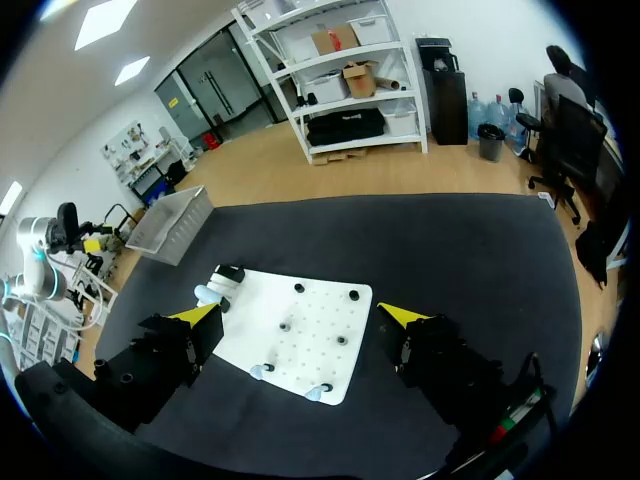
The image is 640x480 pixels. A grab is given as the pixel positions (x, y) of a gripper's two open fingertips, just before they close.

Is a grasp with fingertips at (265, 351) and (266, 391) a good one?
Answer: Yes

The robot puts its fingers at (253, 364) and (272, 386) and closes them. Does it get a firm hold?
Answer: Yes

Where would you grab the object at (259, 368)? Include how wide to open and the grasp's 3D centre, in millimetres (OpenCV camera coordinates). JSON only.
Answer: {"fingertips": [[260, 391], [271, 350]], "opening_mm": 60, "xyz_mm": [-52, 175, 225]}

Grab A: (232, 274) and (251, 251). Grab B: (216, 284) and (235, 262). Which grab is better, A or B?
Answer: B

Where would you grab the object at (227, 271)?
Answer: [[229, 286], [237, 265]]

